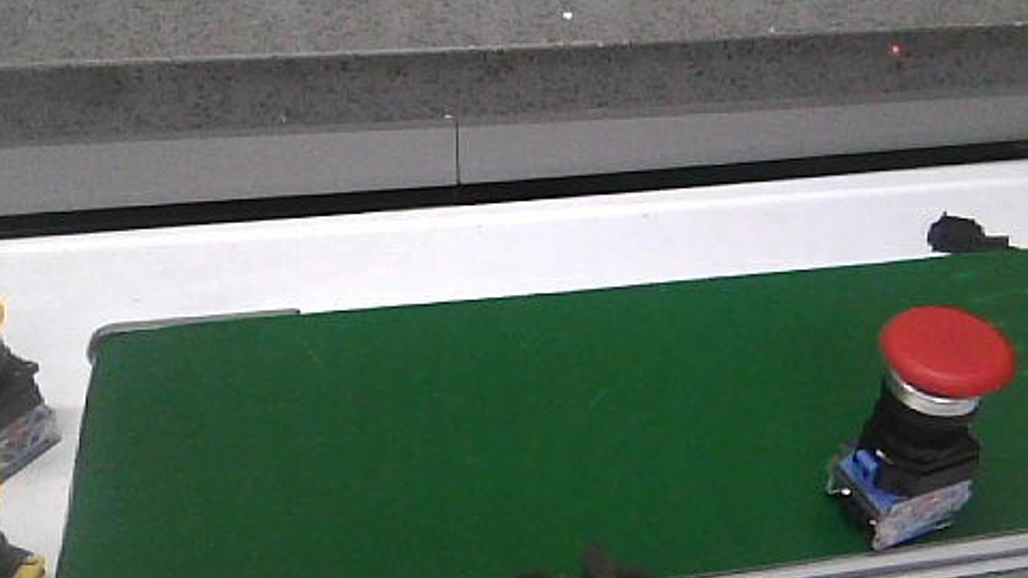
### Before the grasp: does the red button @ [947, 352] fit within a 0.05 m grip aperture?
yes

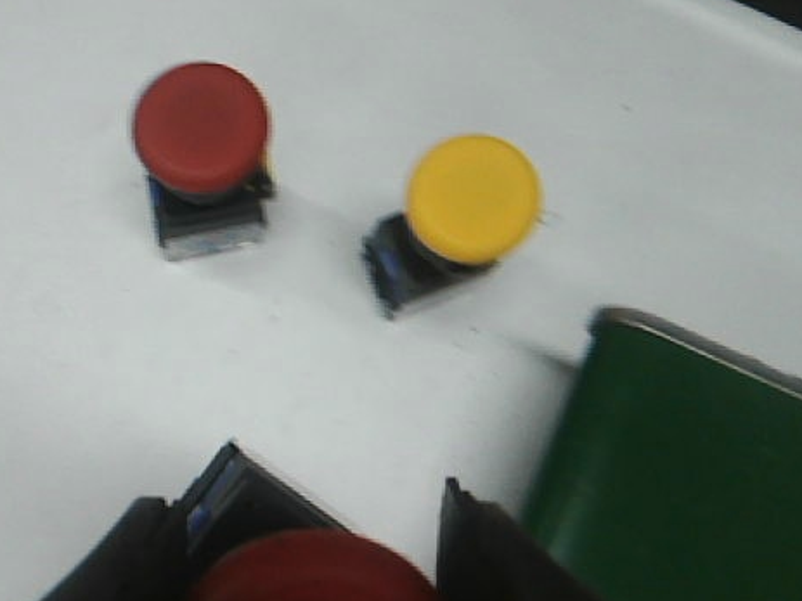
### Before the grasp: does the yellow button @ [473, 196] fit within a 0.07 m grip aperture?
yes

